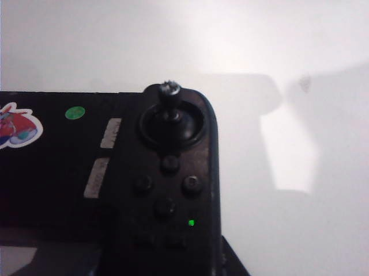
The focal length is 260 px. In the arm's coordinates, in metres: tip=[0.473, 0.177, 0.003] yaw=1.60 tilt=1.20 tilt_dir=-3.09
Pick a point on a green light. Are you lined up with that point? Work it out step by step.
Green light: at (190, 223)
Spot straight below the gripper: (163, 238)
Offset right in the image ≈ 0.010 m
Offset up in the image ≈ 0.002 m
Image right, in the arm's axes = (cos(yaw), sin(yaw)) = (cos(1.60), sin(1.60)) = (-0.029, 1.000)
Image up, in the arm's axes = (-sin(yaw), cos(yaw)) = (-1.000, -0.029)
Move = offset right × image right + offset up × image up = 0.010 × (-0.029, 1.000) + 0.002 × (-1.000, -0.029) = (-0.002, 0.010) m
Goal = tip + move = (0.473, 0.177) + (-0.002, 0.010) = (0.471, 0.187) m
Distance to move = √((-0.002)² + 0.010²) = 0.010 m
Lined up (within 0.02 m)? 0.010 < 0.02, so yes
